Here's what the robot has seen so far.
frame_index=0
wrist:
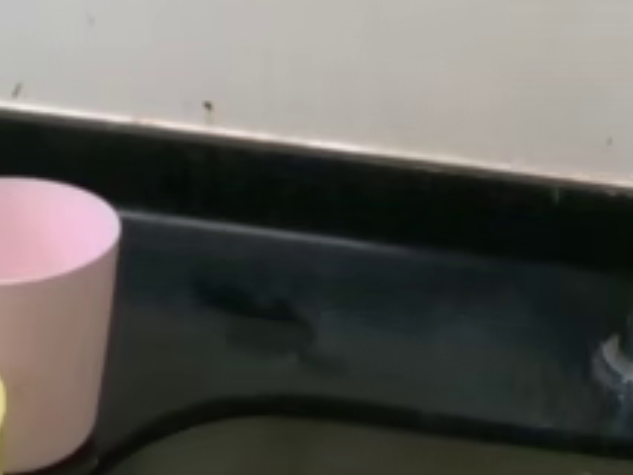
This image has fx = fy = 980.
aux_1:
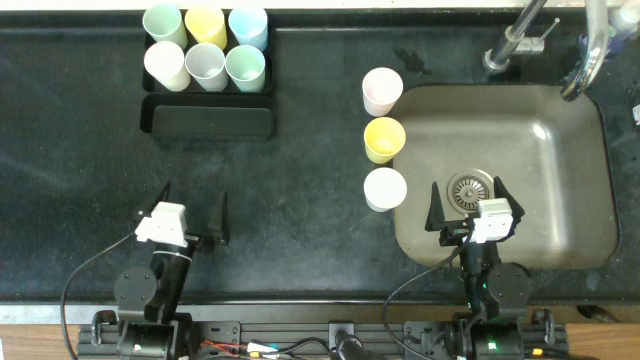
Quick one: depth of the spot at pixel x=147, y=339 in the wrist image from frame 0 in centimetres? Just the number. 41.3
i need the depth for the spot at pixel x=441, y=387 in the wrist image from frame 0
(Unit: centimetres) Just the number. 40.1
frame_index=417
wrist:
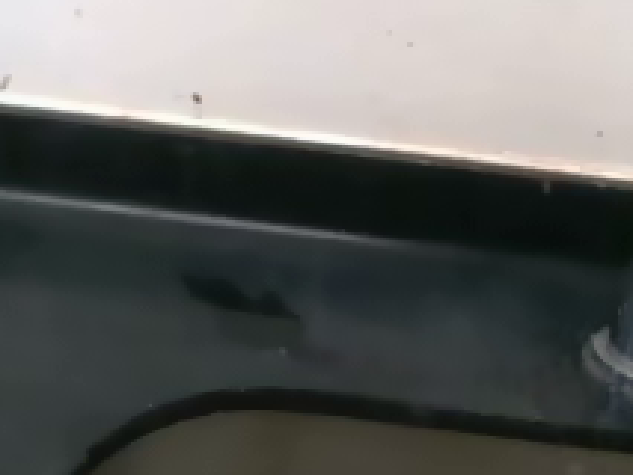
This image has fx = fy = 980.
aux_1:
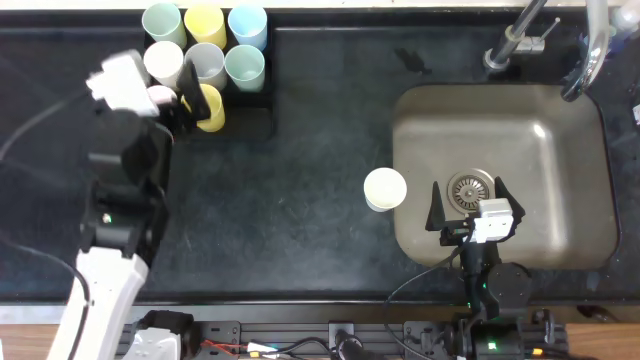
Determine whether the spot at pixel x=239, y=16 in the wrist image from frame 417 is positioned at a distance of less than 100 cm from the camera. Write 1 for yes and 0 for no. 1
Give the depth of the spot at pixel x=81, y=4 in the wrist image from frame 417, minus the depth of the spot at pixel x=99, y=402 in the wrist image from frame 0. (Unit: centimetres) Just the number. 11.5
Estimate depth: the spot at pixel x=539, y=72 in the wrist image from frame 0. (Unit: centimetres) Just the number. 48.0
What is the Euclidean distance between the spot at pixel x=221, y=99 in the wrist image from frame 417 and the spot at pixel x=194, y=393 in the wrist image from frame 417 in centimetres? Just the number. 17.9
